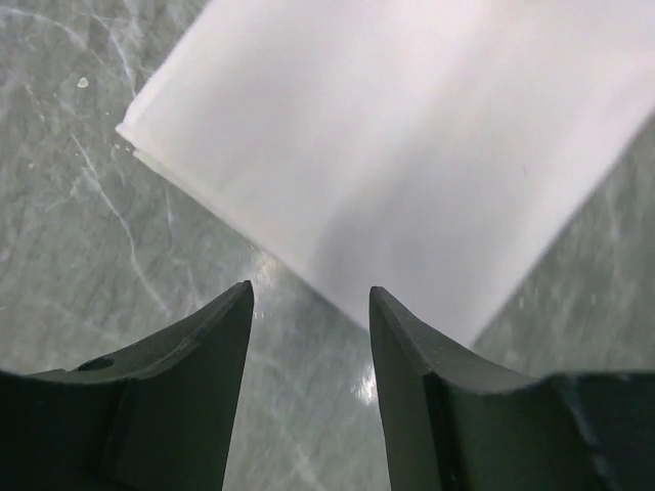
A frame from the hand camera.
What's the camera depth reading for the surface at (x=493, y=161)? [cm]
24.3 cm
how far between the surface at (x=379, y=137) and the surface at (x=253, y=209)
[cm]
9.0 cm
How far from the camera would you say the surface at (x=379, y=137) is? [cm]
24.4 cm
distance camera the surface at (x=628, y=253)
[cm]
24.6 cm
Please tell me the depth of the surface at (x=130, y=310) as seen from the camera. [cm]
26.4 cm
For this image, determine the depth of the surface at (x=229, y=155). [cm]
25.3 cm
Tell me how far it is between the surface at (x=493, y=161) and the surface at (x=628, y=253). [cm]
10.2 cm
